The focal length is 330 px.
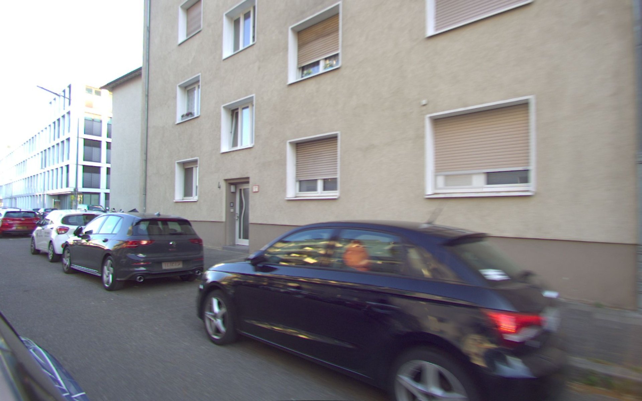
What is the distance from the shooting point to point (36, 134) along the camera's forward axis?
5671cm

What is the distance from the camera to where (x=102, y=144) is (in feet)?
148

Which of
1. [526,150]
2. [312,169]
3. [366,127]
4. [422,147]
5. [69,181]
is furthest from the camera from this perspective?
[69,181]

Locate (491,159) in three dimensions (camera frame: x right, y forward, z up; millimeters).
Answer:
(3158, 6019, 705)

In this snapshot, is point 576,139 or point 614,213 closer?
point 614,213

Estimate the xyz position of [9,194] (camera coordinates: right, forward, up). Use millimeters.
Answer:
(-69529, 75691, 1009)

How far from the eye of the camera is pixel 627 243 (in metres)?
4.61

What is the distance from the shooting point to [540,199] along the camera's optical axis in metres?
5.27

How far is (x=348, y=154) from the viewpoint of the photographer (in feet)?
25.5

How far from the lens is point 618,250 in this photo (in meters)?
4.68

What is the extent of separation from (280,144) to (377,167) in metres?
3.21

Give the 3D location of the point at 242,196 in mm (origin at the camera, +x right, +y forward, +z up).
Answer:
(-2517, 11472, 94)

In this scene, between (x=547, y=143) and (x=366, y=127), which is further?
(x=366, y=127)

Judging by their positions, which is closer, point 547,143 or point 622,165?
point 622,165

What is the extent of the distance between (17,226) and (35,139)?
5497cm

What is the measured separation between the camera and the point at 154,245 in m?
6.20

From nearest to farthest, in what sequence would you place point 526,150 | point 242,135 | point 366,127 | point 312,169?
1. point 526,150
2. point 366,127
3. point 312,169
4. point 242,135

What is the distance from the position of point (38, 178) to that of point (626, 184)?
239ft

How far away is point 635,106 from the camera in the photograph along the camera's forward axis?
4.60m

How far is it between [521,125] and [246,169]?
725cm

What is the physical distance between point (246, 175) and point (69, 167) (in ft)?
141

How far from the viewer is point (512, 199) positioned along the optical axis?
18.3 ft

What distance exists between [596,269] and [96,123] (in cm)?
5320
